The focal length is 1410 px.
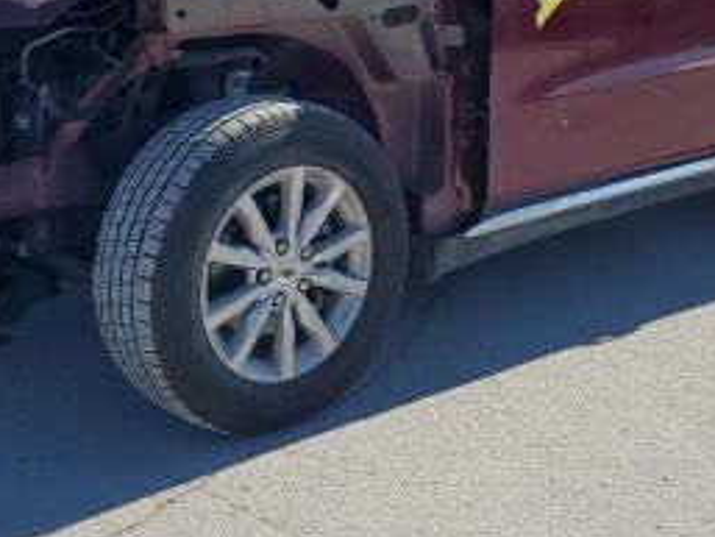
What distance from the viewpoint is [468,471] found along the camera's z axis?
3.60m

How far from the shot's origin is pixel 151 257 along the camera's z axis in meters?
3.39

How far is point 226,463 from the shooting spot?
3.65 meters

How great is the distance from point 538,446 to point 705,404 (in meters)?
0.57

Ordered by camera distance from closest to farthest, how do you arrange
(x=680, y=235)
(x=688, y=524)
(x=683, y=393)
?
(x=688, y=524) < (x=683, y=393) < (x=680, y=235)

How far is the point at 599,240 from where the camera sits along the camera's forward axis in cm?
543

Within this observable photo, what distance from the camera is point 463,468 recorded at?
361cm

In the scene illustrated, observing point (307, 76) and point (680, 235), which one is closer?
point (307, 76)

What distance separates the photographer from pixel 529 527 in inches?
132

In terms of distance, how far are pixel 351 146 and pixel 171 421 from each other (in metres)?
0.91

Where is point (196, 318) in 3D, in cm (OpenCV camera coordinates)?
(-40, 12, 350)

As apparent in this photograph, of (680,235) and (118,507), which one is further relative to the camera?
(680,235)

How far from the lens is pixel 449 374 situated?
4.18 metres

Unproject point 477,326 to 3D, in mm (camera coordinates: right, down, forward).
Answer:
(380, 182, 4540)

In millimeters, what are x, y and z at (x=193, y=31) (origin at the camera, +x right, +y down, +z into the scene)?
(-405, -582, 3437)

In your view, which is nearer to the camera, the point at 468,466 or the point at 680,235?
the point at 468,466

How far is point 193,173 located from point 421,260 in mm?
958

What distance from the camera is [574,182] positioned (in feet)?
14.2

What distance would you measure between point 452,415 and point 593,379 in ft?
1.65

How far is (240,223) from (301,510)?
0.73 meters

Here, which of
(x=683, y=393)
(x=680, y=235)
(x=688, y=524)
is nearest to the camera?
(x=688, y=524)

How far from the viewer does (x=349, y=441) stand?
3.77 meters

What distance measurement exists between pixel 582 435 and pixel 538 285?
1.20 metres
